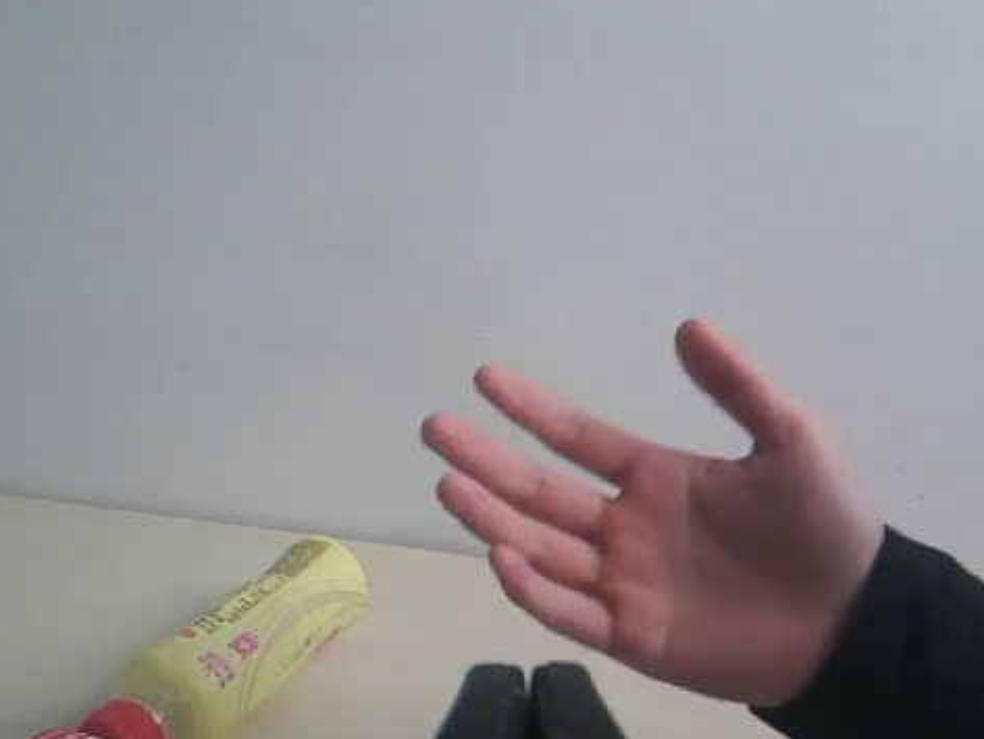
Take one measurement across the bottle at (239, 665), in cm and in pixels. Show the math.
True size ≈ 5.6 cm
Edge pixels: (200, 621), (265, 694)
Apparent size = √((265 - 200)² + (694 - 621)²) = 98 px
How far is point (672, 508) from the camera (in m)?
0.334
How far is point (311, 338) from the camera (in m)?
0.737
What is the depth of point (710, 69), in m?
0.613
